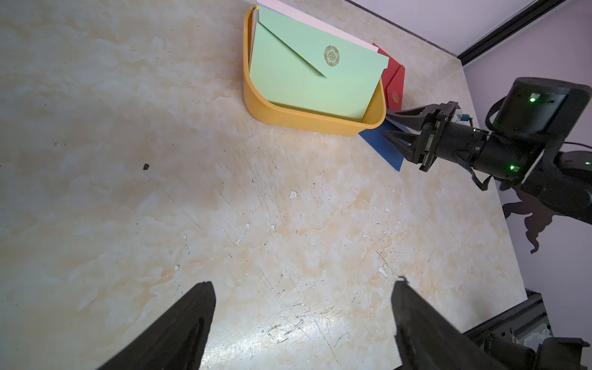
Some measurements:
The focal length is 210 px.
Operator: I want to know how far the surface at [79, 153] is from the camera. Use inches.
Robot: Depth: 9in.
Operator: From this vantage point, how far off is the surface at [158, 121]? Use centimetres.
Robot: The depth is 26cm.
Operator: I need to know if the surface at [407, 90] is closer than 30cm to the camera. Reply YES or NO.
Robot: NO
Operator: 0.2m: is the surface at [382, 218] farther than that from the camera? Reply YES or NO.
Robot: YES
